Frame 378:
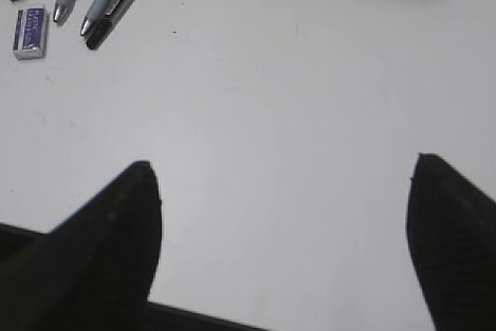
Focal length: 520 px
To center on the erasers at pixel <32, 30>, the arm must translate left.
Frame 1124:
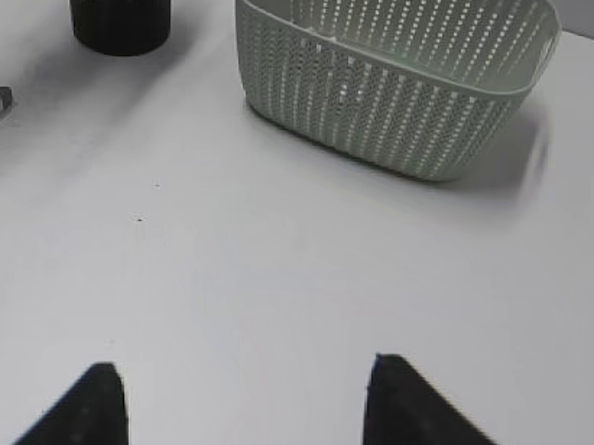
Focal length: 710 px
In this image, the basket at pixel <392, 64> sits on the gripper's right.
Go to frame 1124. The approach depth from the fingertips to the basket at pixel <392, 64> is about 337 mm.
